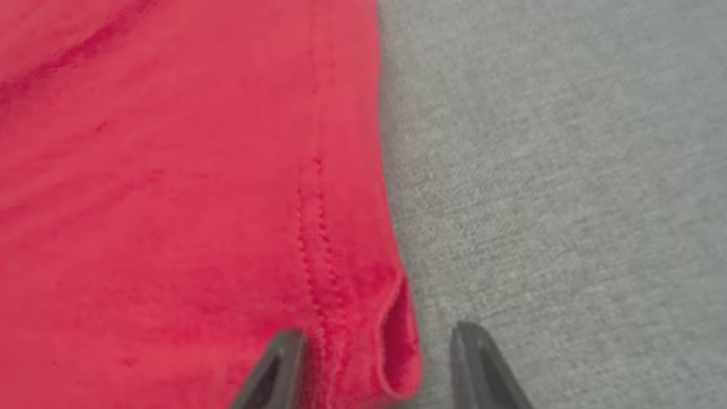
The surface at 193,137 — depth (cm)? I'd say 13.8cm.
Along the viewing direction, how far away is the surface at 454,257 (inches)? Estimated at 4.0in.
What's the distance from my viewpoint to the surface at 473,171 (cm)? Maybe 11.0cm.
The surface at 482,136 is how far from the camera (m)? It's 0.114m away.
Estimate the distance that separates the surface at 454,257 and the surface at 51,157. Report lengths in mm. Around 106mm, point to point.
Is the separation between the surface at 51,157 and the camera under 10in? yes
